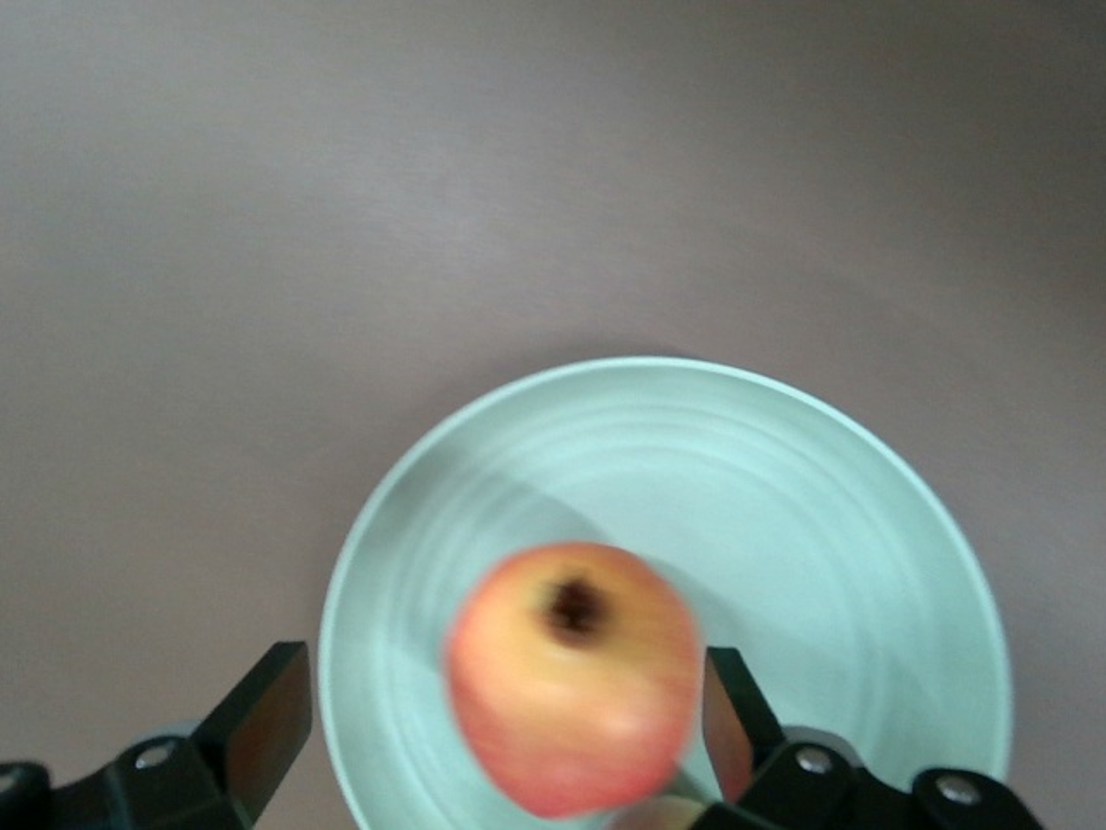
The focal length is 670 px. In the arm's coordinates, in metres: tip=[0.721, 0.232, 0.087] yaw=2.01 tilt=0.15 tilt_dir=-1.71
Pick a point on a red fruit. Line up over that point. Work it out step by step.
Red fruit: at (579, 701)
Going straight down, the gripper lands at: (532, 620)
Gap right in the picture ≈ 0.014 m
Gap up in the picture ≈ -0.020 m
Picture right, in the arm's axes = (cos(yaw), sin(yaw)) = (cos(2.01), sin(2.01)) = (-0.425, 0.905)
Picture up, in the arm's axes = (-sin(yaw), cos(yaw)) = (-0.905, -0.425)
Move = gap right · picture right + gap up · picture up = 0.014 · (-0.425, 0.905) + (-0.020) · (-0.905, -0.425) = (0.012, 0.021) m
New position = tip + move = (0.721, 0.232) + (0.012, 0.021) = (0.733, 0.253) m
Distance to move = √(0.012² + 0.021²) = 0.024 m
Already lined up (within 0.02 m)? 0.024 ≥ 0.02, so no
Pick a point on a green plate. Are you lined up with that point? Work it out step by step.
Green plate: at (813, 521)
Going straight down, the gripper lands at: (532, 620)
Gap right in the picture ≈ 0.091 m
Gap up in the picture ≈ 0.020 m
Picture right, in the arm's axes = (cos(yaw), sin(yaw)) = (cos(2.01), sin(2.01)) = (-0.425, 0.905)
Picture up, in the arm's axes = (-sin(yaw), cos(yaw)) = (-0.905, -0.425)
Move = gap right · picture right + gap up · picture up = 0.091 · (-0.425, 0.905) + 0.020 · (-0.905, -0.425) = (-0.057, 0.074) m
New position = tip + move = (0.721, 0.232) + (-0.057, 0.074) = (0.664, 0.306) m
Distance to move = √((-0.057)² + 0.074²) = 0.093 m
Lined up (within 0.02 m)? 0.093 ≥ 0.02, so no
